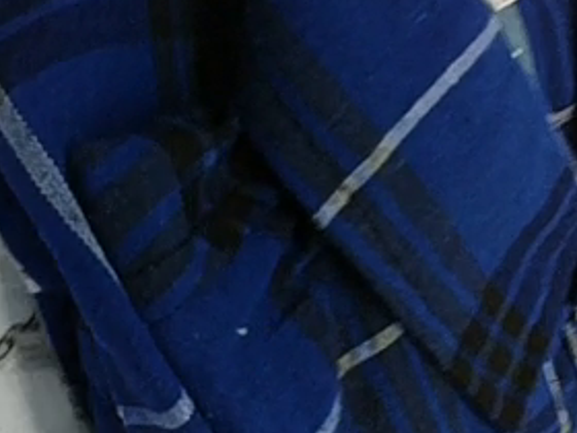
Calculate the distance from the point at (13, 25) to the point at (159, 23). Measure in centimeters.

Just about 2.8 cm.

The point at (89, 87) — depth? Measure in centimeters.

Its depth is about 11.0 cm.

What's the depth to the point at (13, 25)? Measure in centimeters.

Roughly 10.4 cm from the viewpoint.

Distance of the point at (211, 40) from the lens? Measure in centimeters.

About 12.9 cm from the camera.

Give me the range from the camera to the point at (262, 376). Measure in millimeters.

I'd say 112 mm.

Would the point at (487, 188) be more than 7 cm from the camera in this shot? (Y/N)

Y

